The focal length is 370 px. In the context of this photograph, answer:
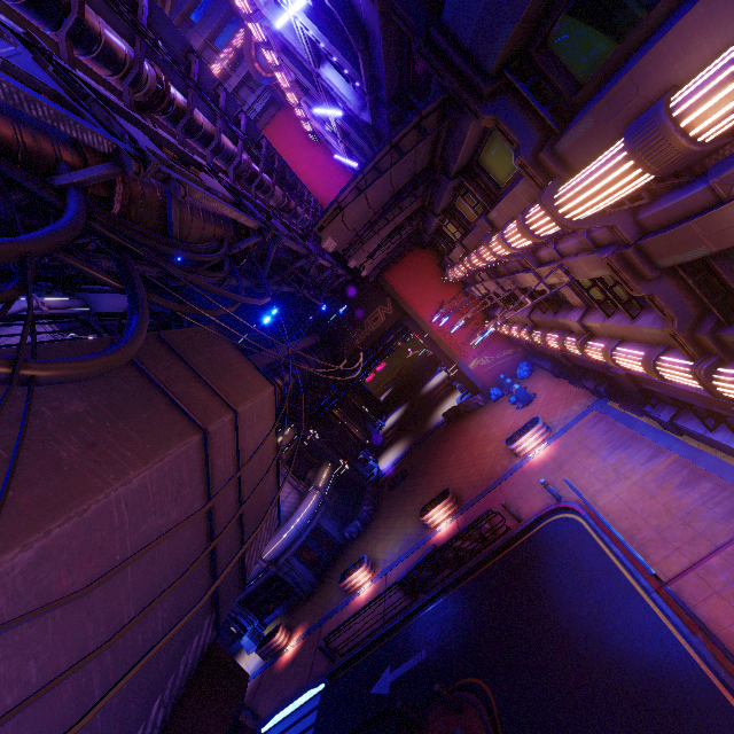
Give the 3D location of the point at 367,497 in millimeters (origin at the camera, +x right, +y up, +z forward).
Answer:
(45, -10325, 29109)

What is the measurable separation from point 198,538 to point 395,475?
2460 cm

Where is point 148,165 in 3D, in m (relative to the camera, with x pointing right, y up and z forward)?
(-3.20, 2.95, 5.38)

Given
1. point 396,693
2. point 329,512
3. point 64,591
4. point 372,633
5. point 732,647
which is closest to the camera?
point 64,591

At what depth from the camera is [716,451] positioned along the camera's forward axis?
1125cm

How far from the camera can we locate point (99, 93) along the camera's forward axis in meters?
6.36

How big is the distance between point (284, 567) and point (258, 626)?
5.34 meters

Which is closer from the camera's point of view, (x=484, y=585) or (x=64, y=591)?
(x=64, y=591)

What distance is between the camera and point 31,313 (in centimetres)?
269

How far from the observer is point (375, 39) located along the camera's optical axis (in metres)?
8.95

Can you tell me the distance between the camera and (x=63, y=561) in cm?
444

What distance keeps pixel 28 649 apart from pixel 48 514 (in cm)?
140

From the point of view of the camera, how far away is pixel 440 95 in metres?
7.89

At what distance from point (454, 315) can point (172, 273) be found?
24114mm

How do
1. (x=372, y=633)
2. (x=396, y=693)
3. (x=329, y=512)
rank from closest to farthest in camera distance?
(x=396, y=693) < (x=372, y=633) < (x=329, y=512)

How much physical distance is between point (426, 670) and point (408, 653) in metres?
1.39

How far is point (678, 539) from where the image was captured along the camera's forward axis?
10.1 metres

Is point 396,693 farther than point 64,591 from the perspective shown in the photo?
Yes

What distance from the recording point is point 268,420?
11352 millimetres

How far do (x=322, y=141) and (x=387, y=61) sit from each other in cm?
1577

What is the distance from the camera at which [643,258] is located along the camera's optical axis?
693cm

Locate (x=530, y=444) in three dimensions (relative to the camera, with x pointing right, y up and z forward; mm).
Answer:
(8301, -3932, 18641)

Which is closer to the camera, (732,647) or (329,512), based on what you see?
(732,647)
